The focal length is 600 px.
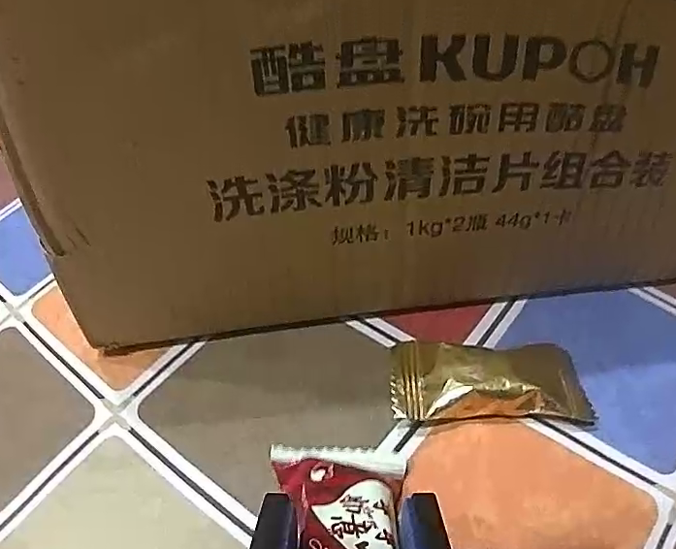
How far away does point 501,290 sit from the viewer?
0.189 metres

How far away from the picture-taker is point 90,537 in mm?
139

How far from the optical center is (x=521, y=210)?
0.165 m

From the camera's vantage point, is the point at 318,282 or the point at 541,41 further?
the point at 318,282

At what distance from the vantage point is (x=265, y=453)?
15.7 centimetres

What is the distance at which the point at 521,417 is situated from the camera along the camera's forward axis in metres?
0.160

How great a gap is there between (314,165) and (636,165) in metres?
0.092

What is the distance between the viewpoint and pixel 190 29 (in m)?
0.118

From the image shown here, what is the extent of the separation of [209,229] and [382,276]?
2.11 inches

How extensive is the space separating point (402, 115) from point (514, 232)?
5.4cm

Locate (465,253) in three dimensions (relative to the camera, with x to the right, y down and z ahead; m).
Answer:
(0.038, -0.007, 0.175)

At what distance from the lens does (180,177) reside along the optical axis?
0.472 feet

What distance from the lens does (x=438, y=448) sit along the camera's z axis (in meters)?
0.155

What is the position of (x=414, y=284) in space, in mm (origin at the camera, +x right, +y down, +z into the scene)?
(23, 3, 182)

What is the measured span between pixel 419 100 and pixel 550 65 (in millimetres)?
34

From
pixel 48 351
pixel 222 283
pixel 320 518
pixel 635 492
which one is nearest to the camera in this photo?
pixel 320 518

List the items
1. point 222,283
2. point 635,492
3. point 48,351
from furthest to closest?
point 48,351 → point 222,283 → point 635,492

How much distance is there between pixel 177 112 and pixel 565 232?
0.116 metres

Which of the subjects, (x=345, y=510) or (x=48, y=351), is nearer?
(x=345, y=510)

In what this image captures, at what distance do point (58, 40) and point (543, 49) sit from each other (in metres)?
0.110

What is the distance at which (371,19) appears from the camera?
122 millimetres

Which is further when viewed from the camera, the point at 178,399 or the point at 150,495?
the point at 178,399

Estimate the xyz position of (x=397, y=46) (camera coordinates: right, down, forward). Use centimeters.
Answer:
(1.3, -5.2, 12.7)
